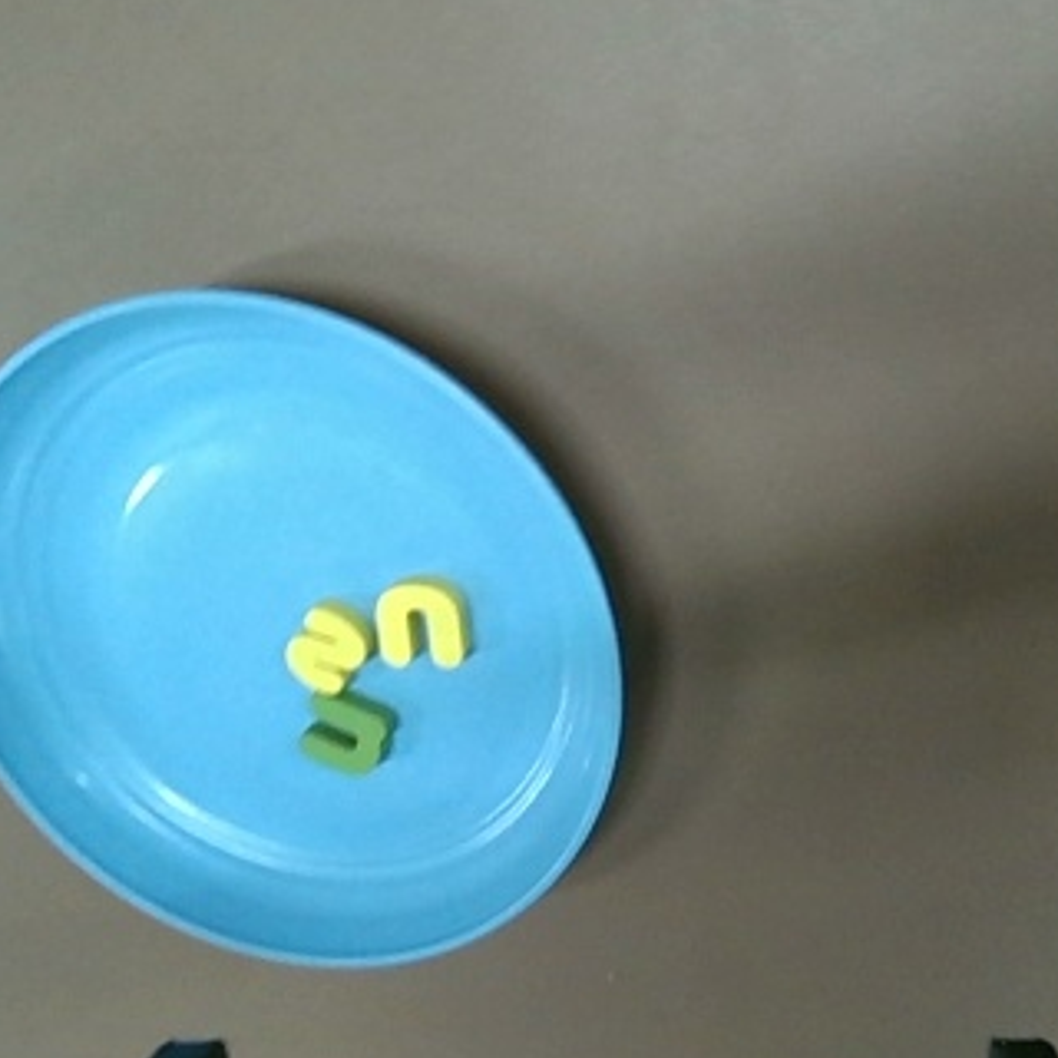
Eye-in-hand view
true width of the blue plate at (x=196, y=467) - 0.20 meters
the blue plate at (x=196, y=467) camera distance - 0.35 meters
